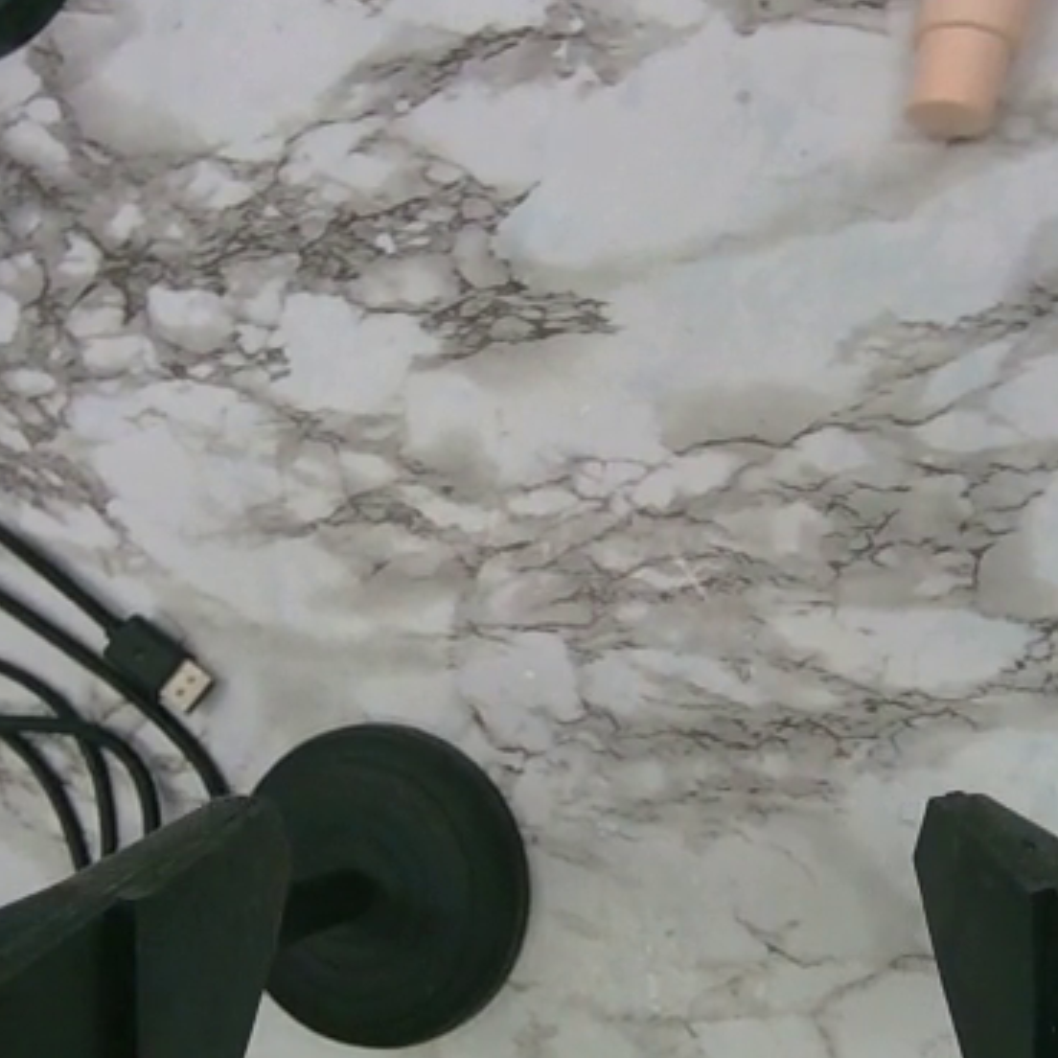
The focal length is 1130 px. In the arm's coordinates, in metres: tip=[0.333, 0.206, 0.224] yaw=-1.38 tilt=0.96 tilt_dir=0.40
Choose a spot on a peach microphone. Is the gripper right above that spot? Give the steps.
Peach microphone: pixel (973, 53)
Spot straight below the gripper: (824, 771)
Offset right in the picture ≈ 0.051 m
Offset up in the picture ≈ 0.199 m
Picture right, in the arm's axes = (cos(yaw), sin(yaw)) = (cos(-1.38), sin(-1.38)) = (0.190, -0.982)
Picture up, in the arm's axes = (-sin(yaw), cos(yaw)) = (0.982, 0.190)
Move = offset right × picture right + offset up × picture up = 0.051 × (0.190, -0.982) + 0.199 × (0.982, 0.190) = (0.205, -0.012) m
Target = tip + move = (0.333, 0.206) + (0.205, -0.012) = (0.538, 0.194) m
Distance to move = √(0.205² + (-0.012)²) = 0.205 m
Lined up (within 0.02 m)? 0.205 ≥ 0.02, so no
